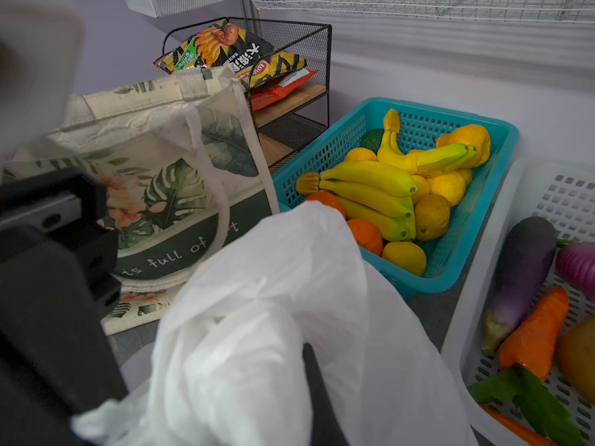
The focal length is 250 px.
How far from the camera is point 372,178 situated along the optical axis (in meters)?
0.374

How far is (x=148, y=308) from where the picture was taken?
14.37 inches

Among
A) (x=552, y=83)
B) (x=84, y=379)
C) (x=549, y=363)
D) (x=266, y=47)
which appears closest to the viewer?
(x=84, y=379)

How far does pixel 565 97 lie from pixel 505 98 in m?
0.066

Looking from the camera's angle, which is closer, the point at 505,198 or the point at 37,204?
the point at 37,204

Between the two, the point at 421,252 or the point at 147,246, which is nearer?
the point at 147,246

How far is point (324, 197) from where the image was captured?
0.396 meters

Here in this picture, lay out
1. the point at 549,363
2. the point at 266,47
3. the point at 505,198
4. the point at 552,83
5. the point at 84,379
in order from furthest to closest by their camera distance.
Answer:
the point at 266,47
the point at 552,83
the point at 505,198
the point at 549,363
the point at 84,379

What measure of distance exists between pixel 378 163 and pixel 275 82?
0.210 metres

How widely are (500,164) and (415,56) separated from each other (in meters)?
0.240

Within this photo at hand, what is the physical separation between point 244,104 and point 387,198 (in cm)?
21.7

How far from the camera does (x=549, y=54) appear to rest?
1.095ft

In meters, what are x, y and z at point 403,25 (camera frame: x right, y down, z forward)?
(0.186, -0.326, 0.436)

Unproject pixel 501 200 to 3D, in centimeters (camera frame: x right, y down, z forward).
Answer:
(24.3, -2.6, 30.5)

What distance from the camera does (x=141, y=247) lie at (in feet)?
0.844

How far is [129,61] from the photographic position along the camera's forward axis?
0.534 metres

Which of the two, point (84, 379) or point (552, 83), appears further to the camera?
point (552, 83)

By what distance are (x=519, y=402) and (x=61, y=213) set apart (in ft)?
1.227

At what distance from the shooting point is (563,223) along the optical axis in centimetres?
36.0

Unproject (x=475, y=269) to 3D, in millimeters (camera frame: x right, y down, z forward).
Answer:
(174, 42, 252)

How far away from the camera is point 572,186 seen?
0.336 m

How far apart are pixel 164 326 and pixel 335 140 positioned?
44.2 centimetres

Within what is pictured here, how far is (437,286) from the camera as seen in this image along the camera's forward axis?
9.56 inches
